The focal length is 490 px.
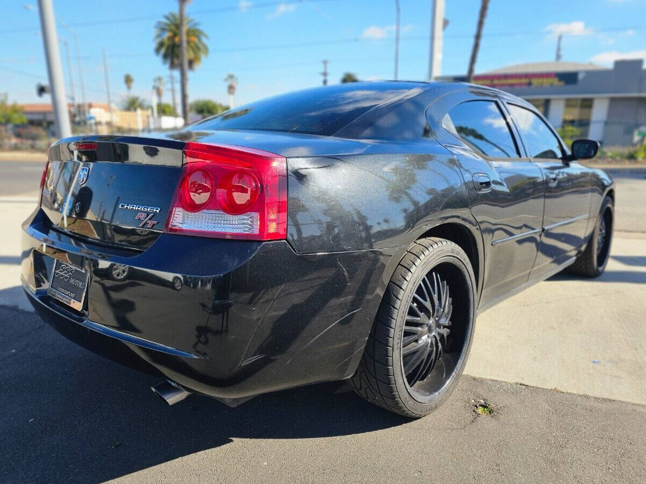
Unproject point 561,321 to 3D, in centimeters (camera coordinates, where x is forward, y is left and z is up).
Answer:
(353, -172, -58)

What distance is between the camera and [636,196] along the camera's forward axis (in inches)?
436

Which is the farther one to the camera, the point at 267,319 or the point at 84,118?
the point at 84,118

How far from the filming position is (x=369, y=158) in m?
1.98

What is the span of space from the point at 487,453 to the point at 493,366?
869mm

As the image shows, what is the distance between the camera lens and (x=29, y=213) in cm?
771

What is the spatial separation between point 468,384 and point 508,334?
797 millimetres

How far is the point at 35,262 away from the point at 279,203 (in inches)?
52.4

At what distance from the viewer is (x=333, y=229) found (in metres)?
1.79

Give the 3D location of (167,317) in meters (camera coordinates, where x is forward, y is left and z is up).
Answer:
(1.69, 0.53, -0.26)

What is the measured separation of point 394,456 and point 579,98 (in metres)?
38.3

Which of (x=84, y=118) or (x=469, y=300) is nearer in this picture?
(x=469, y=300)

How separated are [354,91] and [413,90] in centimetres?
36

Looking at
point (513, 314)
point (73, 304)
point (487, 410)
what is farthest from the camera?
point (513, 314)

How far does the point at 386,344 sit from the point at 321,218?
0.62m

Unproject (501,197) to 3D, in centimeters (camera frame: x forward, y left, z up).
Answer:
(268, -97, 24)

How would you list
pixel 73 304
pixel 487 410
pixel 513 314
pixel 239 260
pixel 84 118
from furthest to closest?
1. pixel 84 118
2. pixel 513 314
3. pixel 487 410
4. pixel 73 304
5. pixel 239 260

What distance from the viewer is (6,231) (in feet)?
20.8

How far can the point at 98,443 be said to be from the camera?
2123 millimetres

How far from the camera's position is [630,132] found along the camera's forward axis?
32.1 metres

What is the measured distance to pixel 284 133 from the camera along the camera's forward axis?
2.28 metres

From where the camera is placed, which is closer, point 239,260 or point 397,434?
point 239,260

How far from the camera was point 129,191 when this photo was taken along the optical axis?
74.3 inches
